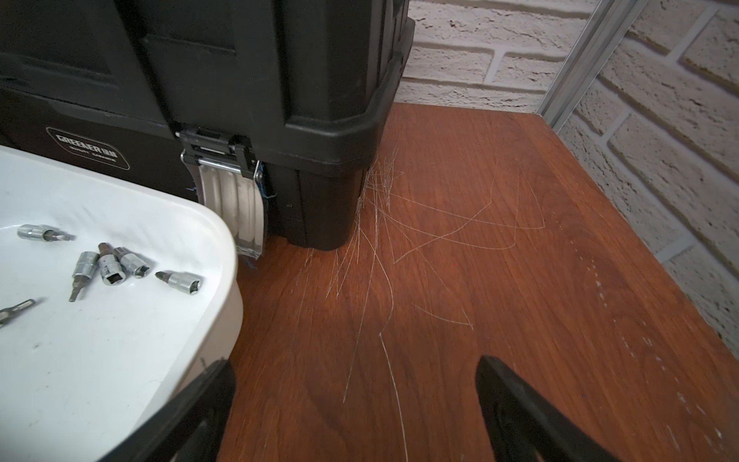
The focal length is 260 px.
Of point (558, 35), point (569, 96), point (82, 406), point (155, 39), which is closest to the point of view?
point (155, 39)

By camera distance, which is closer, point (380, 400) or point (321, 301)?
point (380, 400)

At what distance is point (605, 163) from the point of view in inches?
13.51

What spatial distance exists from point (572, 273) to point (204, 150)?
0.917 feet

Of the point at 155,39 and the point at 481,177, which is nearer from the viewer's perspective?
the point at 155,39

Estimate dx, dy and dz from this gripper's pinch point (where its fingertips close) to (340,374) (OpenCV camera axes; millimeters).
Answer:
(-11, 32, 60)

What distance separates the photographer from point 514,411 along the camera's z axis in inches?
3.13

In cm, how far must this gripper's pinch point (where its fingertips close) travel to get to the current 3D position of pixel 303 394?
7.2

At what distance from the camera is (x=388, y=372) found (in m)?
0.157

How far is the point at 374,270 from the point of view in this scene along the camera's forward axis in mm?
200

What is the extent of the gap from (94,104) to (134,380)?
5.57 inches

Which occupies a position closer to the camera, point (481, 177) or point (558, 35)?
point (481, 177)

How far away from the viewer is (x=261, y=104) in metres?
0.114

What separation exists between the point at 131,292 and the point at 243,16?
6.89 inches

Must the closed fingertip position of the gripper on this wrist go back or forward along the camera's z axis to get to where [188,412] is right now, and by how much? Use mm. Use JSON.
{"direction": "back", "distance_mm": 24}

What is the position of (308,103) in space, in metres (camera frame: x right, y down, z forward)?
(-0.021, -0.050, 0.113)

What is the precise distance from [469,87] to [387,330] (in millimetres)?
376

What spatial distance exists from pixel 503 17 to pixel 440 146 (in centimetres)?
18.6

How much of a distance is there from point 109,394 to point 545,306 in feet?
0.919

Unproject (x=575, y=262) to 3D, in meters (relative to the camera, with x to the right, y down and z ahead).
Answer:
(0.186, 0.028, 0.218)

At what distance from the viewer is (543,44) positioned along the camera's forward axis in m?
0.351

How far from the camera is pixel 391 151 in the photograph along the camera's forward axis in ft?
0.976

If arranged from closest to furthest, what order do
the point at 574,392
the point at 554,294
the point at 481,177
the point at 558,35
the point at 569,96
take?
1. the point at 574,392
2. the point at 554,294
3. the point at 481,177
4. the point at 558,35
5. the point at 569,96

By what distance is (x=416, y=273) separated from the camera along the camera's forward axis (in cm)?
20.1

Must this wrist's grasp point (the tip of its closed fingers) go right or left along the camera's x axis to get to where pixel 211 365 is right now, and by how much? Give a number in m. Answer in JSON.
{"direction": "left", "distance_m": 0.050}

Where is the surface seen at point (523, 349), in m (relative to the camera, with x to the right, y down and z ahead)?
(0.111, 0.076, 0.172)

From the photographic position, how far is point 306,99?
0.112 m
